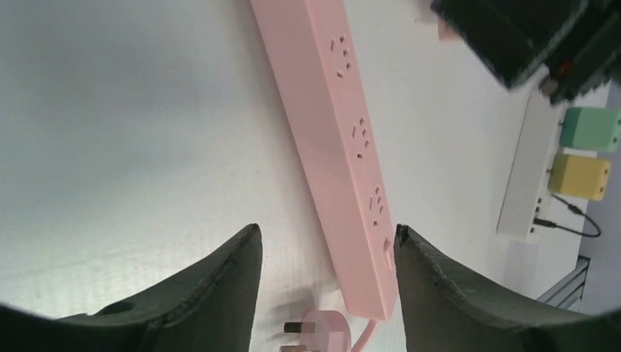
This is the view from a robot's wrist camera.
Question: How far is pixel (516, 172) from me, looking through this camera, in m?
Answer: ~0.392 m

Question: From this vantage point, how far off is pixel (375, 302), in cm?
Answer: ~22.6 cm

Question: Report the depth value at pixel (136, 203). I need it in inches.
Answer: ~6.7 in

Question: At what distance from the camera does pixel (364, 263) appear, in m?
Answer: ~0.218 m

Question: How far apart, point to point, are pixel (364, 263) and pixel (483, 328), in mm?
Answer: ~161 mm

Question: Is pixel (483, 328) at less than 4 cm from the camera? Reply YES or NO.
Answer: NO

